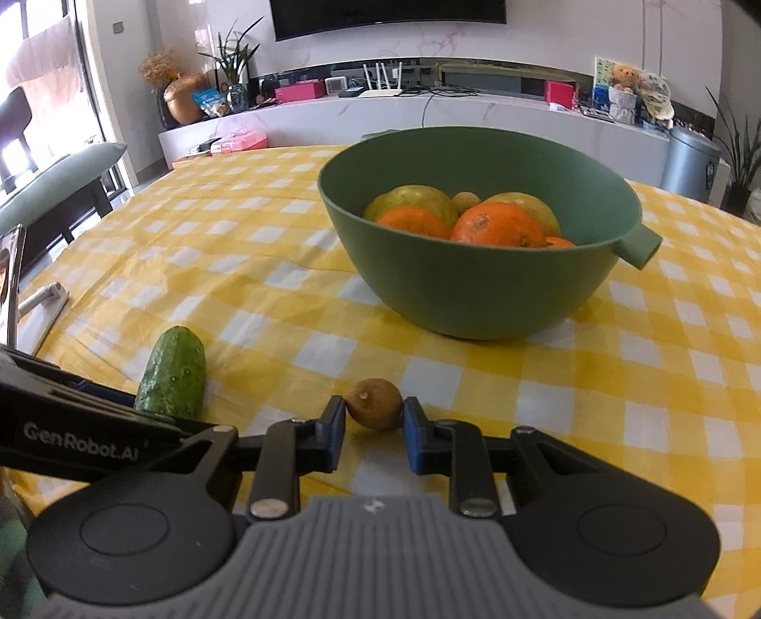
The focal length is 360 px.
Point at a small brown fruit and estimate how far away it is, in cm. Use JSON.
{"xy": [374, 403], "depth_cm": 14.0}
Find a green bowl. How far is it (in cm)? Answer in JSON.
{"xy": [475, 285], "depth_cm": 14.3}
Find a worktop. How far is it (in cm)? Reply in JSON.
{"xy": [237, 266], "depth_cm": 27.5}
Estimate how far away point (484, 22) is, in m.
1.150
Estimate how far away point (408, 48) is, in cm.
140.4
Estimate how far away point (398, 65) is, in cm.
146.7
